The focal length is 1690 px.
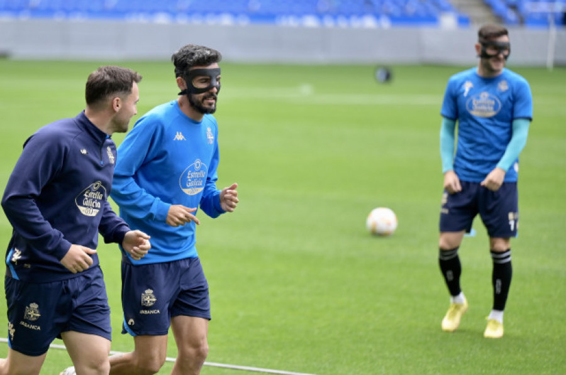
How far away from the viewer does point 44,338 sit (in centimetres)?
913

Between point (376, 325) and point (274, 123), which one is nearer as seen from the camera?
point (376, 325)

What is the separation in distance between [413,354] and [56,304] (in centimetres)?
502

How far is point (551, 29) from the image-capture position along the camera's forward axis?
243 feet

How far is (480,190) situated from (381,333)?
150 cm

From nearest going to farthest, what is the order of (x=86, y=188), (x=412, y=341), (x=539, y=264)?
(x=86, y=188)
(x=412, y=341)
(x=539, y=264)

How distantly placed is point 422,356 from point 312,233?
28.0 feet

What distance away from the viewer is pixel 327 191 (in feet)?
89.2

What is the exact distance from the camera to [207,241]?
69.6 feet

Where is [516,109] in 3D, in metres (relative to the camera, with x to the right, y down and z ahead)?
(1.99, -0.66, 14.36)

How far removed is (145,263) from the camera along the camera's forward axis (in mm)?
10344

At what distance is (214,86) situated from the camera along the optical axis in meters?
10.4

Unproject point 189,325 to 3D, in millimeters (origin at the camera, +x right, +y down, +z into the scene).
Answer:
(-576, 849, 10414)

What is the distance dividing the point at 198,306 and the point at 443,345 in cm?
400

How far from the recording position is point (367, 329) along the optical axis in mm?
14773

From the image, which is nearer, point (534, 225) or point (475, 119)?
point (475, 119)

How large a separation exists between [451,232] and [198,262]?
4.33 meters

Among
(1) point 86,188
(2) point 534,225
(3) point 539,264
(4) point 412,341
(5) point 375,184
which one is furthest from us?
(5) point 375,184

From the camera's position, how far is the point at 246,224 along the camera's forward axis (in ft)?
75.4

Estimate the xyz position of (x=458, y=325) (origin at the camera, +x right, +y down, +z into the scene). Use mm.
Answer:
(1545, 1215, 14906)

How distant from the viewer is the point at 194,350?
10.3m

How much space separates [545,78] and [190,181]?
175 ft

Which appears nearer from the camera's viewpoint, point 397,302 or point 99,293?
point 99,293
